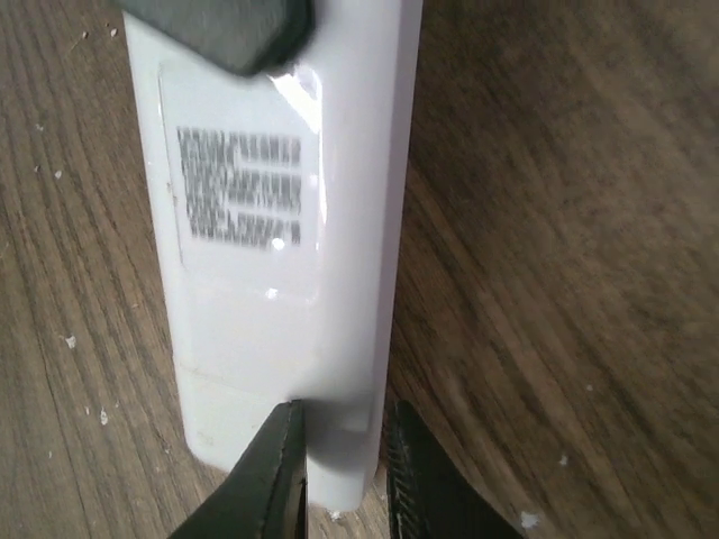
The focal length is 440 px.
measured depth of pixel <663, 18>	0.11 metres.
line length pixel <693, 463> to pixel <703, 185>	0.06 metres.
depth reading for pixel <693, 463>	0.10 metres.
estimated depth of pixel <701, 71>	0.10 metres.
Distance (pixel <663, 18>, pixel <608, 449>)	0.11 metres.
